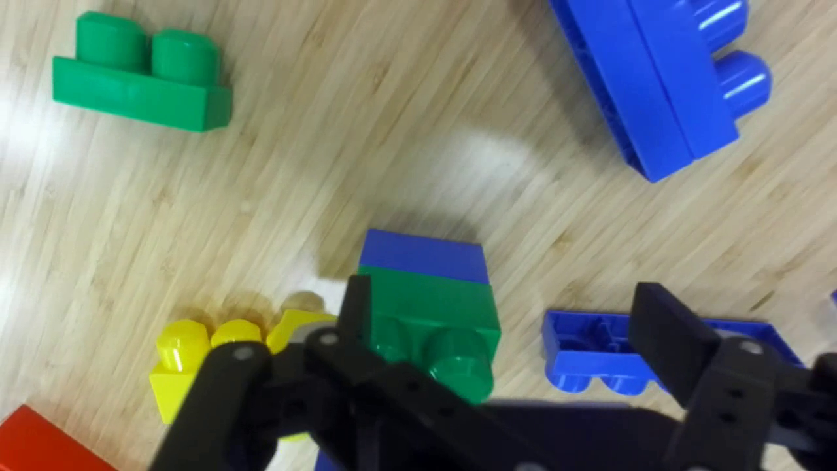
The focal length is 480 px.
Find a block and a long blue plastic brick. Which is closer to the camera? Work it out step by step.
Block: pixel (140, 80), depth ≈ 19.2 cm
Long blue plastic brick: pixel (414, 254), depth ≈ 24.0 cm
Comparison: 19.2 < 24.0
Closer: block
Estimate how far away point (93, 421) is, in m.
0.325
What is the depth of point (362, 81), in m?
0.223
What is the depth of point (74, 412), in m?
0.321
